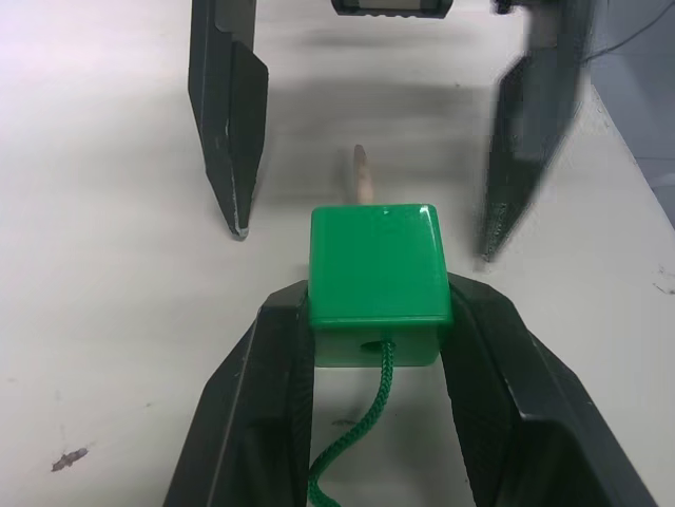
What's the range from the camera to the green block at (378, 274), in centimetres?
8.2 centimetres from the camera.
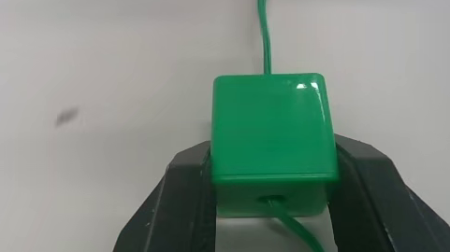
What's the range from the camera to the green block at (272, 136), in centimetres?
8.3 centimetres from the camera.
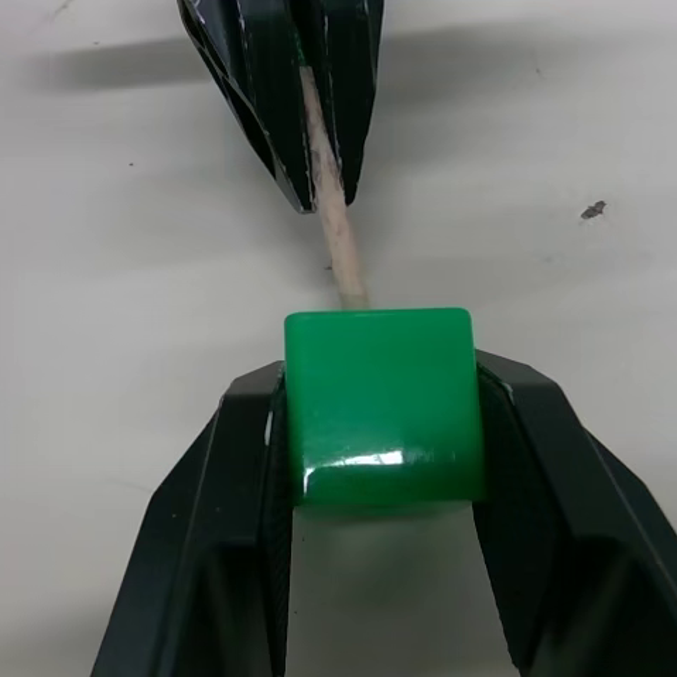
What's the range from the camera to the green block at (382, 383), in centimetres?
7.9 centimetres from the camera.
